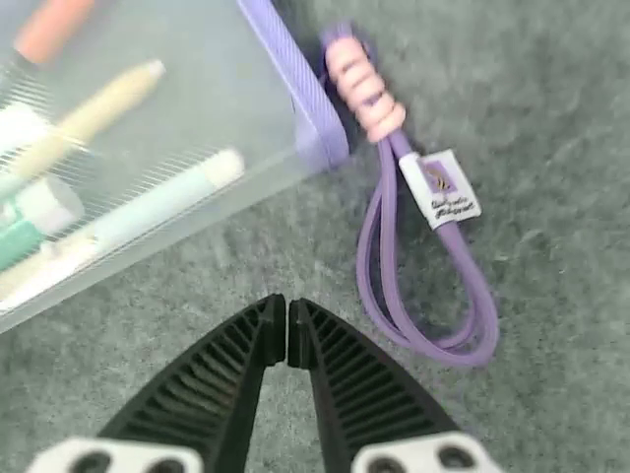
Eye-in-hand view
the purple strap @ (468, 349) camera distance: 17.4 cm.
measured depth of the surface at (581, 182): 18.0 cm.
the surface at (20, 361) camera range: 17.8 cm.
camera-to-surface at (372, 173) distance: 18.2 cm.
distance camera to the surface at (392, 417): 8.8 cm.
Euclidean the purple strap @ (468, 349)–the surface at (581, 182): 8.1 cm.
